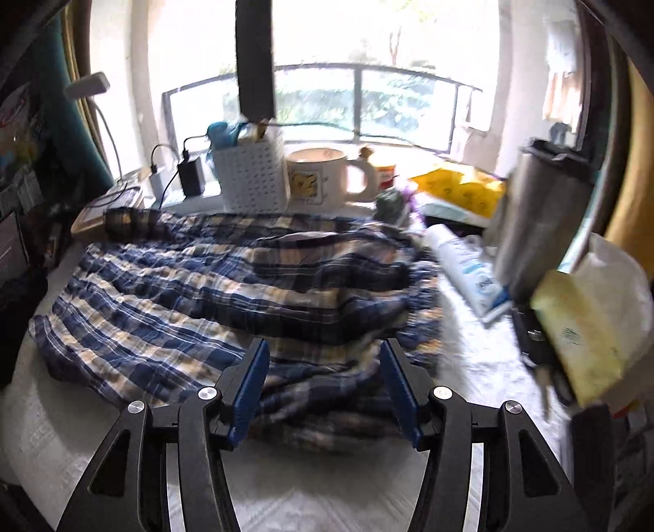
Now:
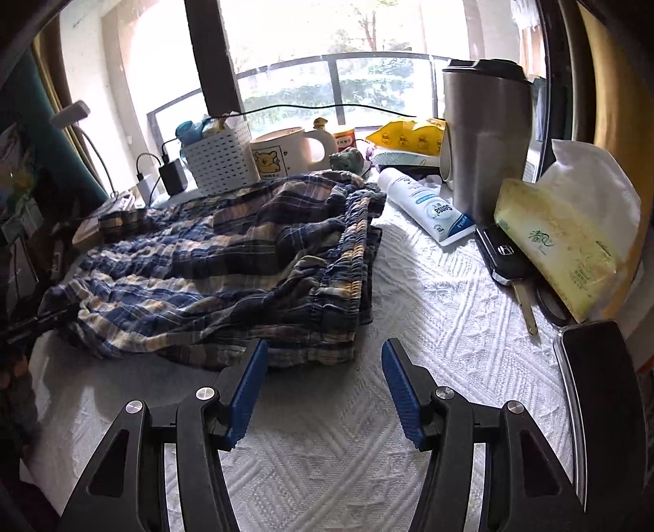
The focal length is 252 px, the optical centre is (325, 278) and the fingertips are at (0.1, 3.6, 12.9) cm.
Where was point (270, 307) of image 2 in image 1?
[352, 397]
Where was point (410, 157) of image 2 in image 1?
[456, 214]
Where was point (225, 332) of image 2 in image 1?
[300, 416]
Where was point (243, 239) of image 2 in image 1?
[305, 304]
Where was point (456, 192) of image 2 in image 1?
[499, 265]
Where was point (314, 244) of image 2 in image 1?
[386, 325]
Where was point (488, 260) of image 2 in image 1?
[520, 342]
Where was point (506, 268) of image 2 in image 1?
[535, 353]
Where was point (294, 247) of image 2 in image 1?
[364, 325]
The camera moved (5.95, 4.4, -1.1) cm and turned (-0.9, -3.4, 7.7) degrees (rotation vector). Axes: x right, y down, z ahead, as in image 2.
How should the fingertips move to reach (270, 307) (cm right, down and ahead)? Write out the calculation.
In image 1: (352, 397)
Lens distortion: small
With the camera's turn undone = (352, 397) rotated by (0.9, 3.4, -7.7) degrees = (382, 388)
Disparity in x = 382 − 270 = 112 px
Pixels from centre = 382 − 325 = 57 px
Depth = (focal length × move right − pixels from centre × move ahead) ÷ disparity = (252 × 5.95 − 57 × (-1.1)) ÷ 112 = (1499.4 − (-62.7)) ÷ 112 = 1562.1 ÷ 112 = 13.9 cm
Right of the camera = (x − centre x) × depth ÷ focal length = (270 − 325) × 13.9 ÷ 252 = -3.0 cm
Down from the camera = (y − centre y) × depth ÷ focal length = (307 − 278) × 13.9 ÷ 252 = 1.6 cm
Offset = (right, down, depth) − fingertips = (-3.0, 1.6, 13.9) − (0.1, 3.6, 12.9) = (-3.1, -2.0, 1.0) cm
If I closed now, would that point be between the fingertips? maybe
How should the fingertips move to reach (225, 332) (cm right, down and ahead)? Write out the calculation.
In image 1: (300, 416)
Lens distortion: significant, but it mostly cancels in the depth
With the camera's turn undone = (300, 416) rotated by (0.9, 3.4, -7.7) degrees = (333, 412)
Disparity in x = 333 − 225 = 108 px
Pixels from centre = 333 − 325 = 8 px
Depth = (focal length × move right − pixels from centre × move ahead) ÷ disparity = (252 × 5.95 − 8 × (-1.1)) ÷ 108 = (1499.4 − (-8.8)) ÷ 108 = 1508.2 ÷ 108 = 14.0 cm
Right of the camera ≈ -6.0 cm
Down from the camera ≈ 3.2 cm
Offset = (right, down, depth) − fingertips = (-6.0, 3.2, 14.0) − (0.1, 3.6, 12.9) = (-6.1, -0.4, 1.1) cm
If I closed now, would that point be between the fingertips? no
